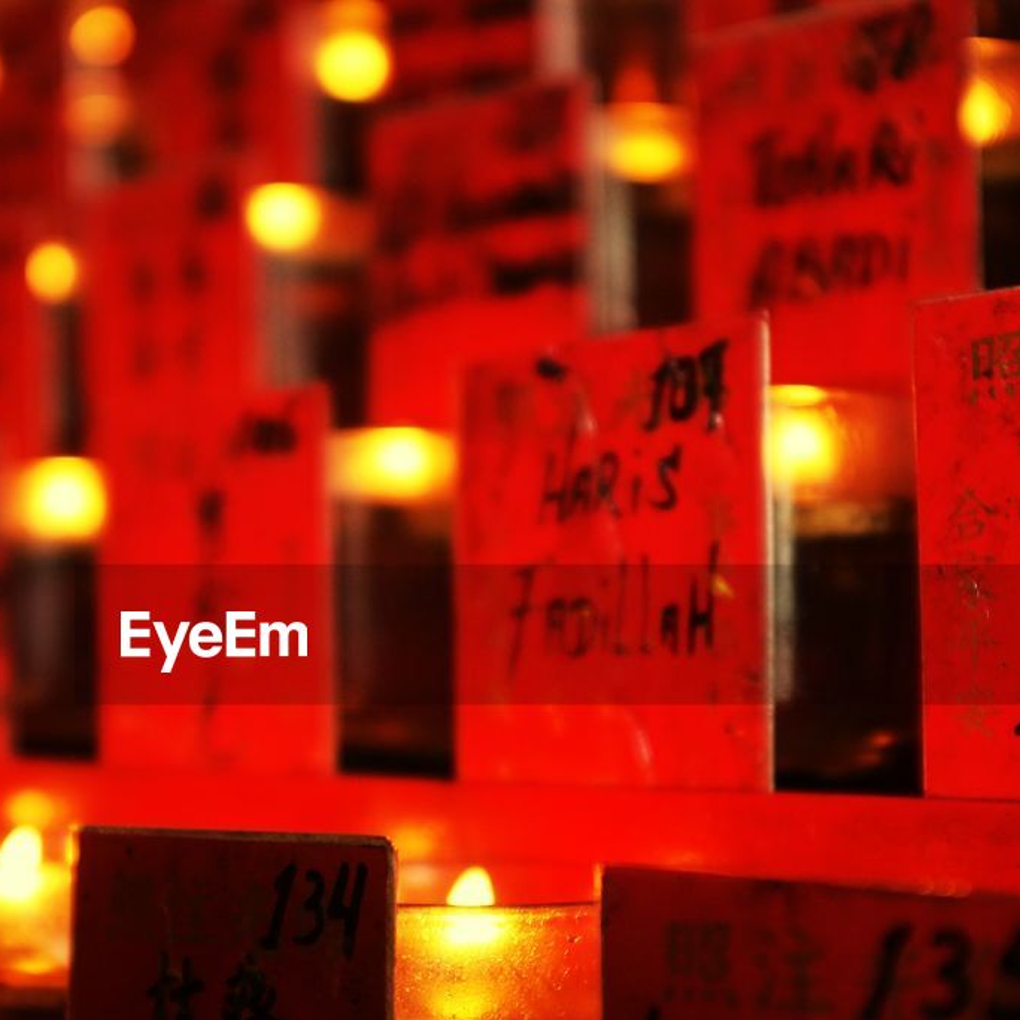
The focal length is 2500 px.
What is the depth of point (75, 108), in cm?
76.9
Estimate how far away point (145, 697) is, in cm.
62.6
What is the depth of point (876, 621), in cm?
53.5
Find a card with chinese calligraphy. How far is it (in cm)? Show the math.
Position in the image: (615, 564)
Edge pixels: (600, 782), (634, 334)
Apparent span = √((634 - 600)² + (782 - 334)²) = 449 px
Real span ≈ 9.6 cm
Distance = focal length · real span / apparent span = 2500 · 9.6 / 449 = 53.5 cm
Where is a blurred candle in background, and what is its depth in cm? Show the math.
Position in the image: (843, 591)
Edge pixels: (835, 388), (850, 789)
Apparent span = √((850 - 835)² + (789 - 388)²) = 401 px
Real span ≈ 8.6 cm
Distance = focal length · real span / apparent span = 2500 · 8.6 / 401 = 53.6 cm
